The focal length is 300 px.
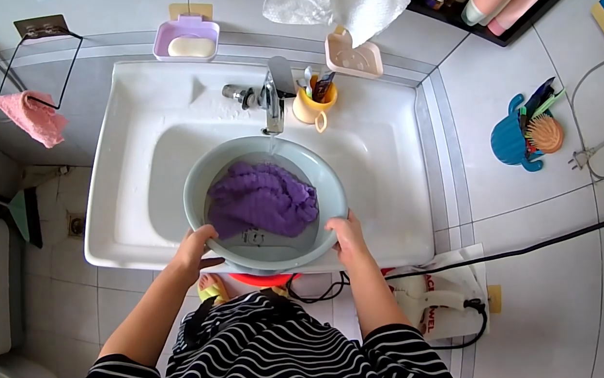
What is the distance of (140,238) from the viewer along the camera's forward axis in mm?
561

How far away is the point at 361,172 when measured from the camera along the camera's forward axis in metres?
0.741

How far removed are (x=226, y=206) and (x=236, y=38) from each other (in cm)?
36.3

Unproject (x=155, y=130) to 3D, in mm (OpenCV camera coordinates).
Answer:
(-337, -133, 618)

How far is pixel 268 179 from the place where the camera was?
0.656m

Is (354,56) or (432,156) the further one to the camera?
(432,156)

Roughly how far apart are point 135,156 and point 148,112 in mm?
112

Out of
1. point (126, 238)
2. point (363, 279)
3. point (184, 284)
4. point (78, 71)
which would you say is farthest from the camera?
point (78, 71)

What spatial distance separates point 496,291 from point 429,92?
1.680 ft

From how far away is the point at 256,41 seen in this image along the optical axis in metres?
0.574

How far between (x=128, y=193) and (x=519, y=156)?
0.776 metres

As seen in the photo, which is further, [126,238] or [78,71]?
[78,71]

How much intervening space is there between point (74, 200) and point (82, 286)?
17.73 inches

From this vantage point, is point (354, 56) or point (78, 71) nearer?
point (354, 56)

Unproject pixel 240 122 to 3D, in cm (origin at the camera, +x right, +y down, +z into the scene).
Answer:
(-14.6, -15.9, 69.2)

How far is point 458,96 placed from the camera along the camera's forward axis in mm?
594

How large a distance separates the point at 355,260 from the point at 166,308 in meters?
0.306

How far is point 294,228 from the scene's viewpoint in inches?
25.51

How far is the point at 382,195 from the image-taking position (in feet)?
2.402

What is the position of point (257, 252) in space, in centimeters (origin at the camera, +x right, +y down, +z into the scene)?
(-9.1, 13.4, 60.8)

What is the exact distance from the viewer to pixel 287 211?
25.61 inches

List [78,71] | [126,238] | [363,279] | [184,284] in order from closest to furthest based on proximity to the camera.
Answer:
[184,284] → [363,279] → [126,238] → [78,71]

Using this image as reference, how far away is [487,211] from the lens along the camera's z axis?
1.698ft
